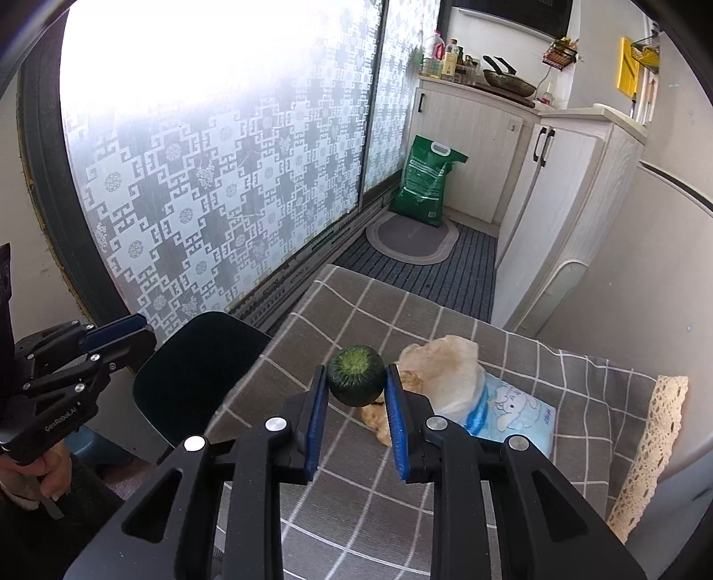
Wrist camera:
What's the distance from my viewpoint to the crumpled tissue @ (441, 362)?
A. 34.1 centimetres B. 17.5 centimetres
B.
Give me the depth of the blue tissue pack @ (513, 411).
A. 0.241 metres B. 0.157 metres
B.
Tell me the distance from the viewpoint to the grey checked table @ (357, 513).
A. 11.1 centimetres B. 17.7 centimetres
A.
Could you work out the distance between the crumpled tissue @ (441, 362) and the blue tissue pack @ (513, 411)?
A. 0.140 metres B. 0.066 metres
B.
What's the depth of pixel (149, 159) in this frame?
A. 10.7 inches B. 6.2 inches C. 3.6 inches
A.
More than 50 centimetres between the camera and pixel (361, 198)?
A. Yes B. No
A.
